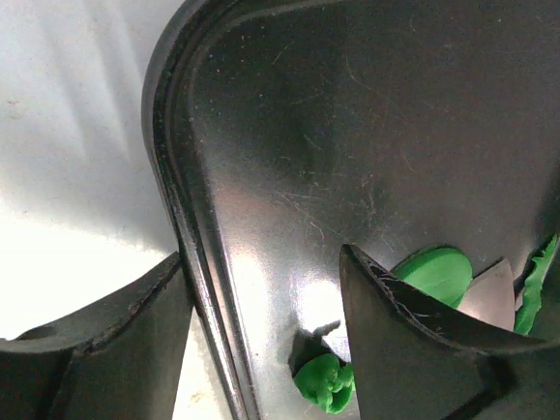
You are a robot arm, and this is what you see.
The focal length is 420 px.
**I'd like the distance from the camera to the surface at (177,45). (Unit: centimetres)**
10.9

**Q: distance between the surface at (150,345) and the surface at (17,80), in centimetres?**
7.2

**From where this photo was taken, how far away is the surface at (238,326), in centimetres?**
18.3

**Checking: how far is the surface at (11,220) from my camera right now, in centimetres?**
11.8

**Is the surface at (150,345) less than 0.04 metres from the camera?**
no

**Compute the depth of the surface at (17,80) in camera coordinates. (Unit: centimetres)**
10.0

